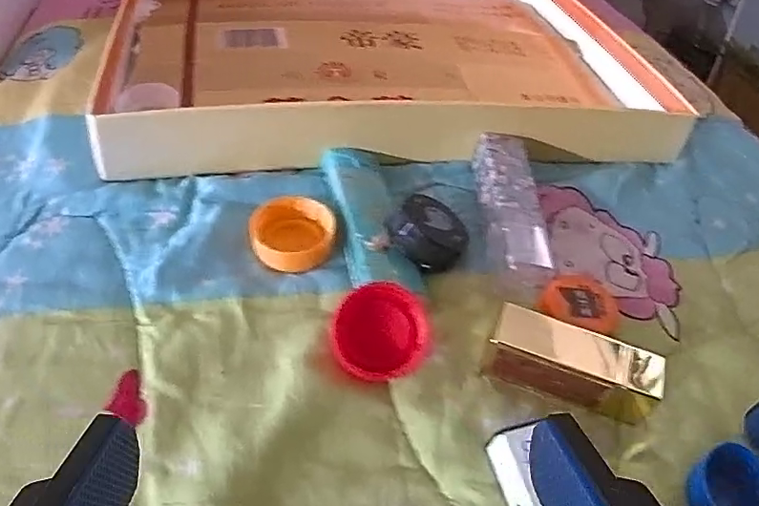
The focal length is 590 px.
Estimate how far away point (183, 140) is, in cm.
22.9
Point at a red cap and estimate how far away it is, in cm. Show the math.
Position in the image: (378, 330)
Endpoints: (332, 347), (425, 316)
Size in pixels = √((425 − 332)² + (347 − 316)²) = 98 px
Real size ≈ 3.1 cm
Distance from the camera = focal length × real size ÷ size in pixels = 590 × 3.1 ÷ 98 = 18.7 cm
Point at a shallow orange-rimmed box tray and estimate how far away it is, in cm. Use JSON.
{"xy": [283, 54], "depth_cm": 31.1}
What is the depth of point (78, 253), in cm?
20.8
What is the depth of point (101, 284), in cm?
19.9
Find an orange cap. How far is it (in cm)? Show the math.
Position in the image: (293, 231)
Endpoints: (249, 234), (335, 234)
Size in pixels = 335 − 249 = 86 px
Real size ≈ 3.2 cm
Distance from the camera = focal length × real size ÷ size in pixels = 590 × 3.2 ÷ 86 = 22.0 cm
